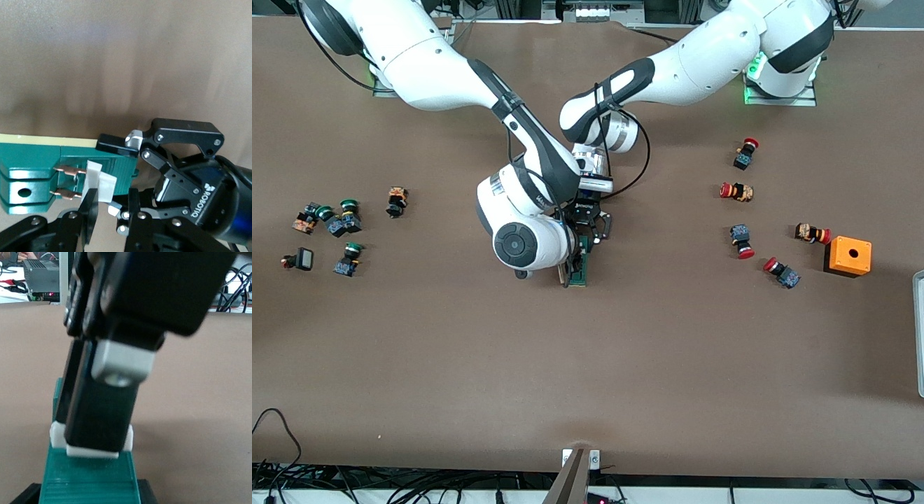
<question>Measure the gap from the fingertips to the green load switch at pixel (88,503).
A: 1.8 cm
B: 4.3 cm
C: 1.2 cm
D: 2.8 cm</question>
<answer>B</answer>
